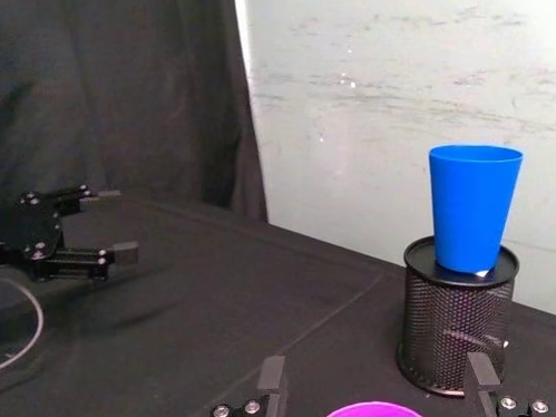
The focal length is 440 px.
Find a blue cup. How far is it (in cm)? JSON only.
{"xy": [474, 177], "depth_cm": 28.0}
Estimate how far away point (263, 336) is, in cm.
40.5
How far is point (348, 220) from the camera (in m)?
0.956
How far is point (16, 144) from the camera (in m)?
0.727
